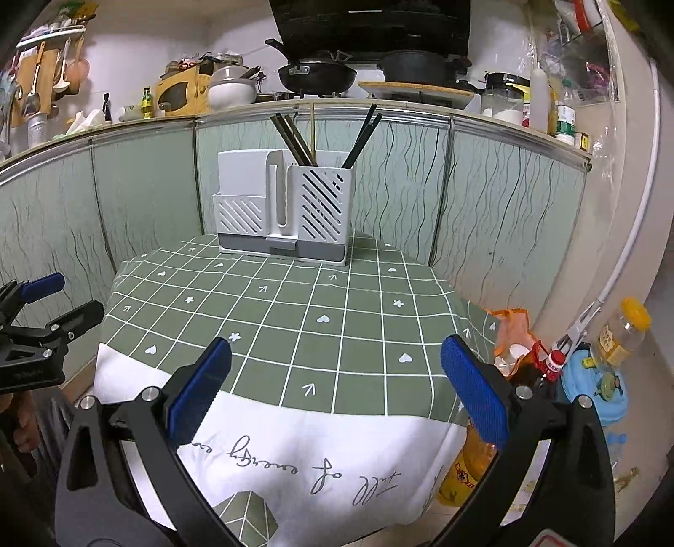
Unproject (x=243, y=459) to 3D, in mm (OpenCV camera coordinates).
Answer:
(-72, 150, 154)

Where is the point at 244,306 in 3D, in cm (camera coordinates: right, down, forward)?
(-11.8, 4.9, 32.5)

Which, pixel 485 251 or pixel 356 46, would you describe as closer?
pixel 485 251

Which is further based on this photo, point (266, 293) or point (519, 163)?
point (519, 163)

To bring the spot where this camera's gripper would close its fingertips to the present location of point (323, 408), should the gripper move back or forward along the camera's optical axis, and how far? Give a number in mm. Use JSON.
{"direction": "forward", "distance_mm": 81}

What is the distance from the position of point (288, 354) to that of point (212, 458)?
0.457ft

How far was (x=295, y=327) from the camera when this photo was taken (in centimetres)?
30.0

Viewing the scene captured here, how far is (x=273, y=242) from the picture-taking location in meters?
0.423

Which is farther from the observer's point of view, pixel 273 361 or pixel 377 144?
pixel 377 144

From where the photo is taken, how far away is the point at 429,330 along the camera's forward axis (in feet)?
0.994

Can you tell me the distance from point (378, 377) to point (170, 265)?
39.3 centimetres

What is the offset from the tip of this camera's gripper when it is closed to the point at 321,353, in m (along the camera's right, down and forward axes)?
(-0.015, 0.054, 0.138)

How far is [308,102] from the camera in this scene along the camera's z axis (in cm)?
64.4

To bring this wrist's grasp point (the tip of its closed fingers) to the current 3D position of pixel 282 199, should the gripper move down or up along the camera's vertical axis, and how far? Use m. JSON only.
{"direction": "up", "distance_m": 0.148}

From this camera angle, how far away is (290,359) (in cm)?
25.8

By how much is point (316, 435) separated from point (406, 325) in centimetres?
18.1

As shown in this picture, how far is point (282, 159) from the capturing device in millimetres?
402

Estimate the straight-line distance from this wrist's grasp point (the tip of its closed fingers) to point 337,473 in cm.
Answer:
12.1

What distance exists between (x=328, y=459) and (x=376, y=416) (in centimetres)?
6.0

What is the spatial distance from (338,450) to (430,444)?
3.94 inches

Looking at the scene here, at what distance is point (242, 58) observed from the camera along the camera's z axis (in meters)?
1.109

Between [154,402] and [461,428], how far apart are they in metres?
0.319

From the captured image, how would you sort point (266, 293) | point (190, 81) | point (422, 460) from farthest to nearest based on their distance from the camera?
point (190, 81) → point (266, 293) → point (422, 460)

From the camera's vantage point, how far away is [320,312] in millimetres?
326

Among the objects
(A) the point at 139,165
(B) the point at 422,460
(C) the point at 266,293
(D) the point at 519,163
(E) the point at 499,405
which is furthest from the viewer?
(A) the point at 139,165

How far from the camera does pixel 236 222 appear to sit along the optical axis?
42.1cm

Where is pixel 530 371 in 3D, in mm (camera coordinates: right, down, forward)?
(439, 230, 421)
